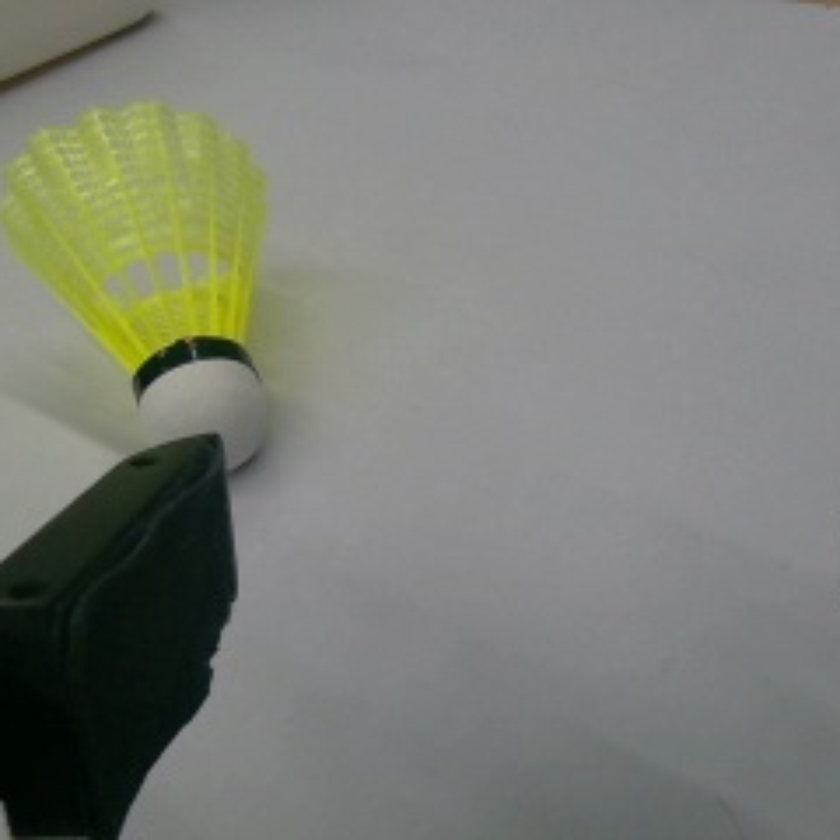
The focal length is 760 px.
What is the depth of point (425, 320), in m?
0.209
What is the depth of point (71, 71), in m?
0.354
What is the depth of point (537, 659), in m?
0.139
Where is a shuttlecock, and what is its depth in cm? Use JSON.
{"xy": [134, 201], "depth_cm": 16.9}
